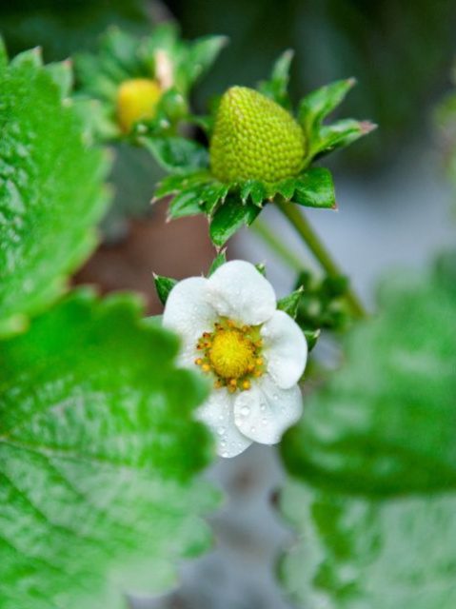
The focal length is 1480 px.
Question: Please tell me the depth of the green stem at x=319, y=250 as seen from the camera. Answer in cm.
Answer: 24.2 centimetres

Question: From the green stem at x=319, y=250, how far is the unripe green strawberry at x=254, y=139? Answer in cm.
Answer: 3.0 centimetres

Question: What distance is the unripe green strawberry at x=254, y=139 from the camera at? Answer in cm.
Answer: 21.9 centimetres

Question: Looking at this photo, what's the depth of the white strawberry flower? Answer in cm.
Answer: 21.3 centimetres

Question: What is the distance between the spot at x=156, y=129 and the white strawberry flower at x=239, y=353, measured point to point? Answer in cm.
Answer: 4.6 centimetres

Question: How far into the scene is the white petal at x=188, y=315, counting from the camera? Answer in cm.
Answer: 21.1 centimetres

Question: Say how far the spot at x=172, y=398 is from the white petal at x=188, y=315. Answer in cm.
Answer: 1.5 centimetres

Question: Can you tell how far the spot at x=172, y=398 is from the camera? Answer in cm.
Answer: 20.1 centimetres

